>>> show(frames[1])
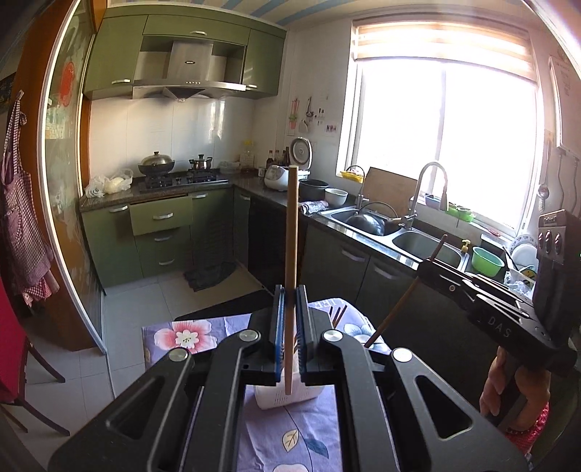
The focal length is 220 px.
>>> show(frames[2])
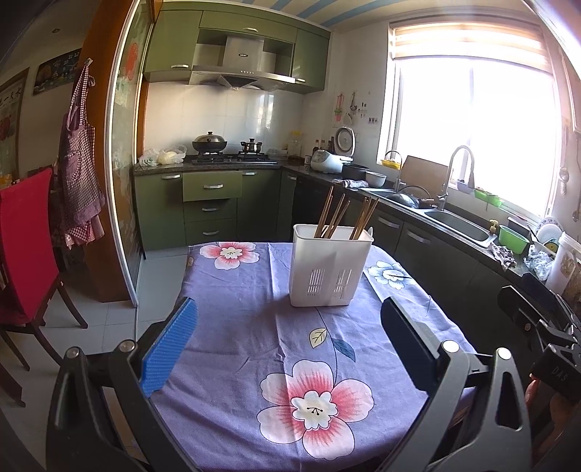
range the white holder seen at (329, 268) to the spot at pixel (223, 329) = 0.22 meters.
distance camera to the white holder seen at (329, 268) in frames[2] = 0.40 meters.
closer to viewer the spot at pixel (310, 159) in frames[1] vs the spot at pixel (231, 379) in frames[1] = The spot at pixel (231, 379) in frames[1].
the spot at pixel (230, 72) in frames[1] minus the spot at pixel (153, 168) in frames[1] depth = 0.22 meters.
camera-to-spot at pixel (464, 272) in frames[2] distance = 0.67 meters.
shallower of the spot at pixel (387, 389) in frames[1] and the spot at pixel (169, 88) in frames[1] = The spot at pixel (387, 389) in frames[1].
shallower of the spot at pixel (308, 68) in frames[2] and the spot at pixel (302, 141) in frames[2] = The spot at pixel (308, 68) in frames[2].
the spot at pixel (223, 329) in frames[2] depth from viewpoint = 0.36 meters.
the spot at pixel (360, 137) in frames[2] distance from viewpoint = 1.76 meters.
